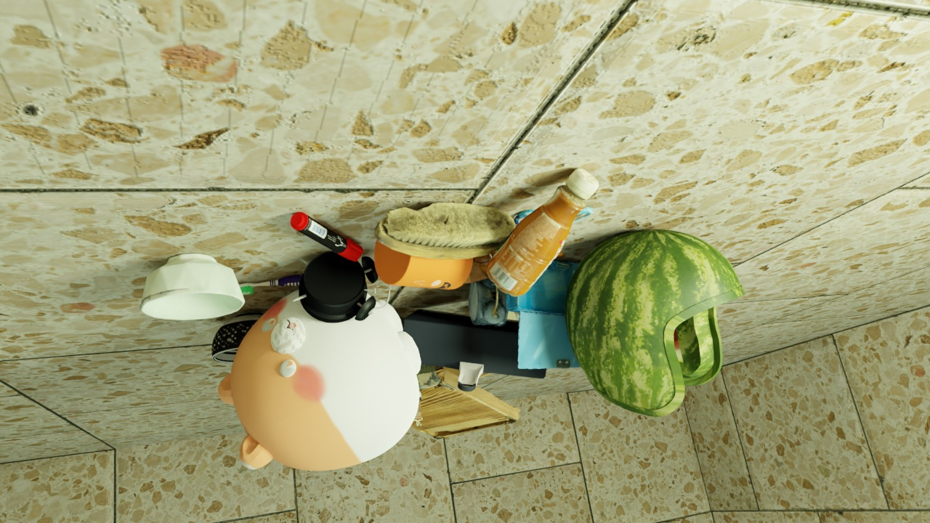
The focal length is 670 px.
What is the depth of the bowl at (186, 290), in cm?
81.1
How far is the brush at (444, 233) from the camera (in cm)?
77.3
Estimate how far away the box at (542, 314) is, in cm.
104.4
